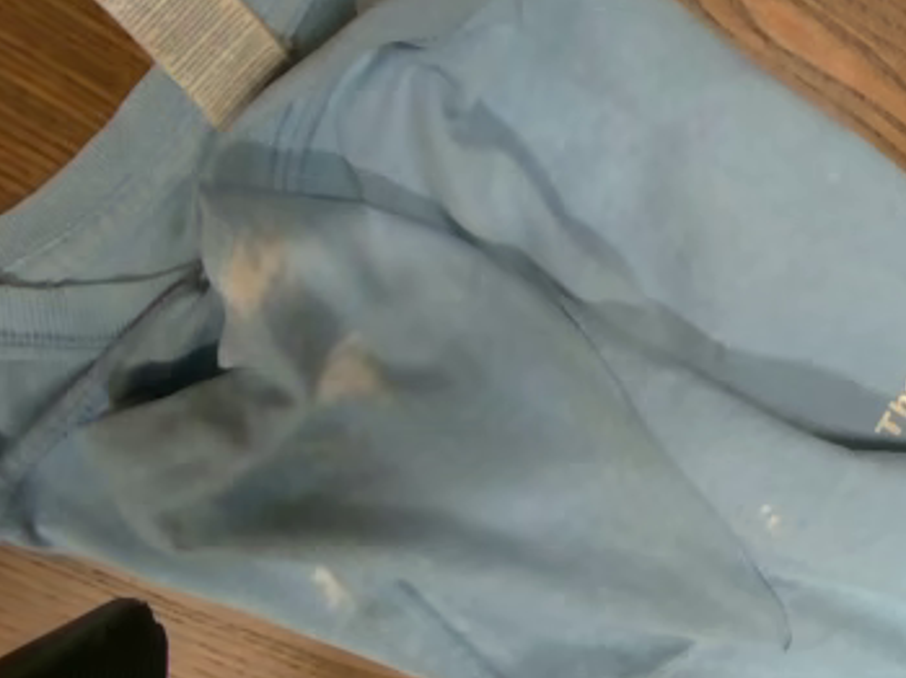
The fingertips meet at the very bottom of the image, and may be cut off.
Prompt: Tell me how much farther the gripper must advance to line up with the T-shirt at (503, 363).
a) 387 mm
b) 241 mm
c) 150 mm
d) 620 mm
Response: c) 150 mm

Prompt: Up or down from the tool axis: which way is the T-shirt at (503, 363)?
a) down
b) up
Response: a) down

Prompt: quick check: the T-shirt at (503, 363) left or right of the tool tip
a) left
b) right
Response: a) left

